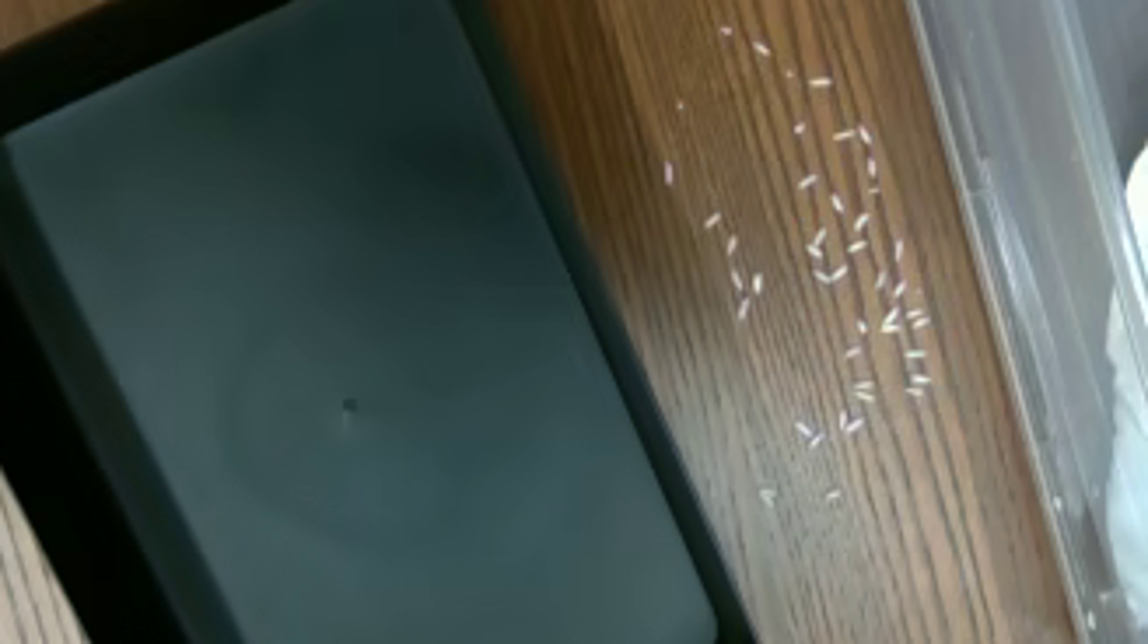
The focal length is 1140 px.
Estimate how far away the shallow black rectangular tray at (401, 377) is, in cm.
35.9
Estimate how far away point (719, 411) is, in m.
0.371
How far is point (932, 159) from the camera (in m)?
0.358
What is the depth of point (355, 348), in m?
0.368
